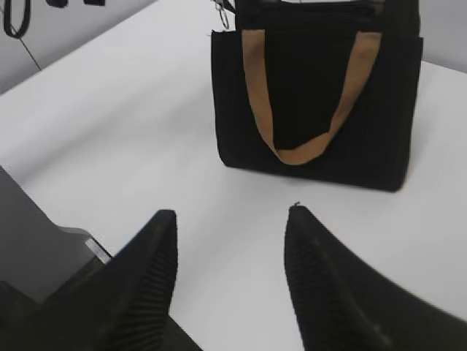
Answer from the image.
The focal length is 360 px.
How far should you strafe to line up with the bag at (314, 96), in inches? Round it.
4 in to the right
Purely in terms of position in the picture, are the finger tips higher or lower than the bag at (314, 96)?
lower
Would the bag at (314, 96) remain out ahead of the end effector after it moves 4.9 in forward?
yep
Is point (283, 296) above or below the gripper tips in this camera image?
below
